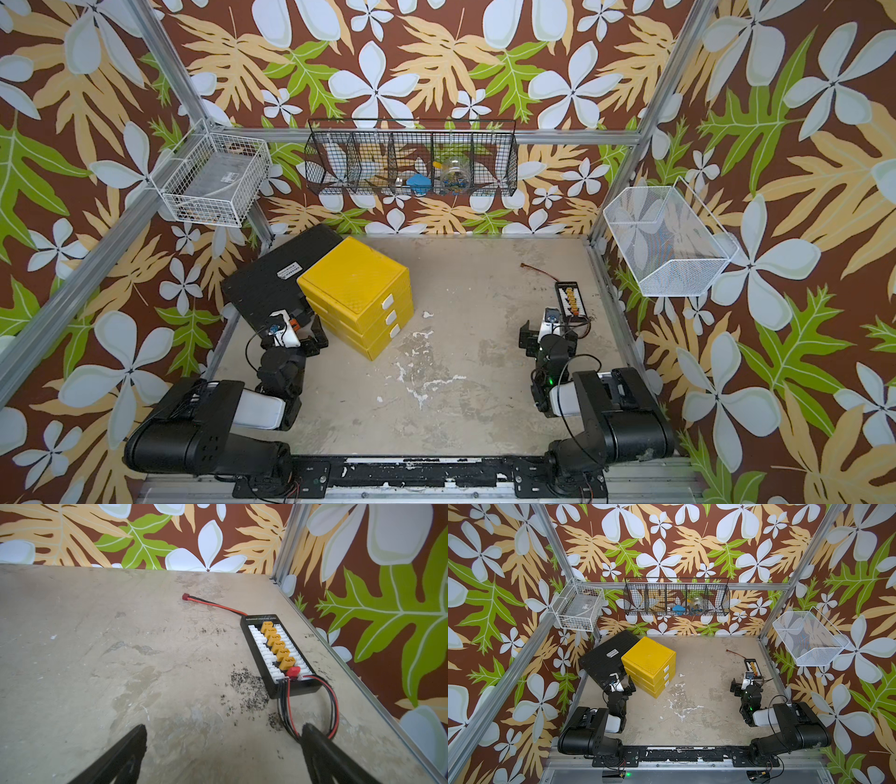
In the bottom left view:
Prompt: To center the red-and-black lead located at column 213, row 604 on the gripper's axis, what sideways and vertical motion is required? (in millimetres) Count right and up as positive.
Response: (-22, +13)

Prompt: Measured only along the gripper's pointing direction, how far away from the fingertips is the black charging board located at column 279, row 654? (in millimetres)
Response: 124

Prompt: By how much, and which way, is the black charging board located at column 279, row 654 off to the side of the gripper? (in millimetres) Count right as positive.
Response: +75

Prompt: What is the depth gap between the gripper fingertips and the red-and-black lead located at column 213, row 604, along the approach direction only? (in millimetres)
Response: 251

